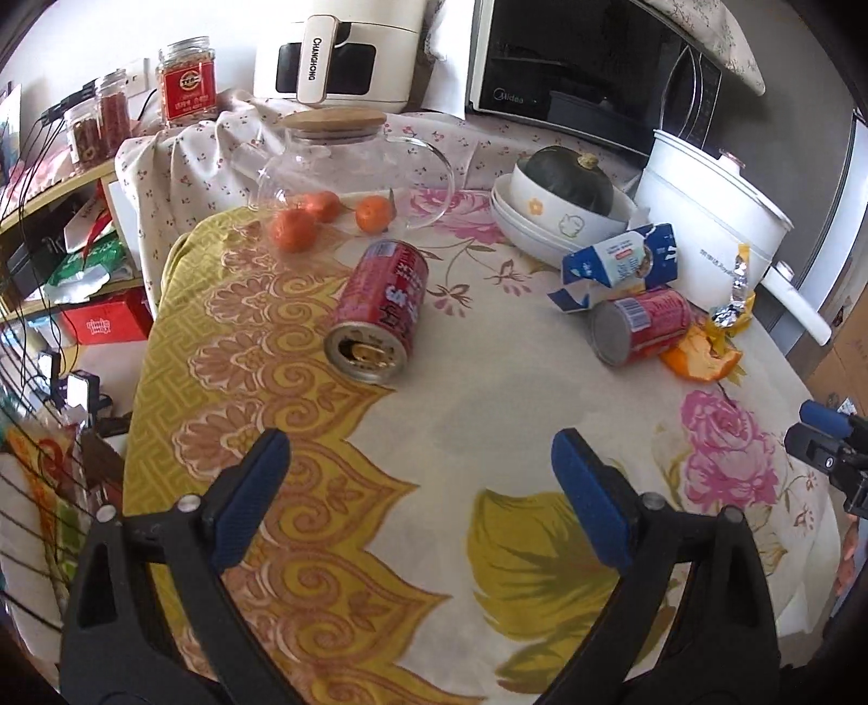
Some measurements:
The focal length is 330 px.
[request] If the dark squash slid sideways at a constant speed, which way, left or right, would get it out of the photo sooner? Format: JSON
[reply] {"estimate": "right"}
[request] Pushed sideways the short way to the frame's border, which border does the dark squash hit, right or left? Format: JSON
[reply] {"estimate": "right"}
[request] Suppose you stand behind the camera facing the same way. Which shoulder, left or right, is the blue-white carton at 621,263 farther from? Format: JSON
[reply] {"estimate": "left"}
